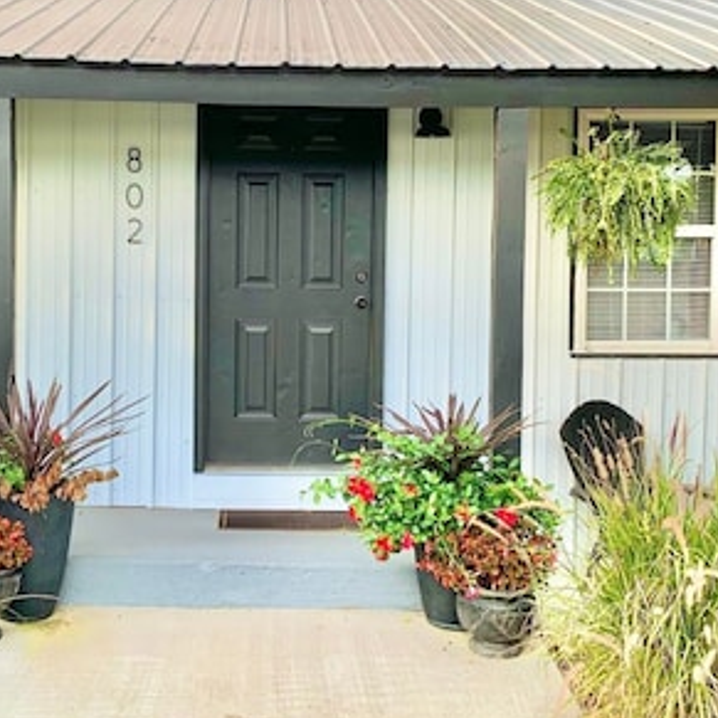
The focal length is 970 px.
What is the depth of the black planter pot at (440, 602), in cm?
386.3
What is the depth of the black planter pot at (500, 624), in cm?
357.0
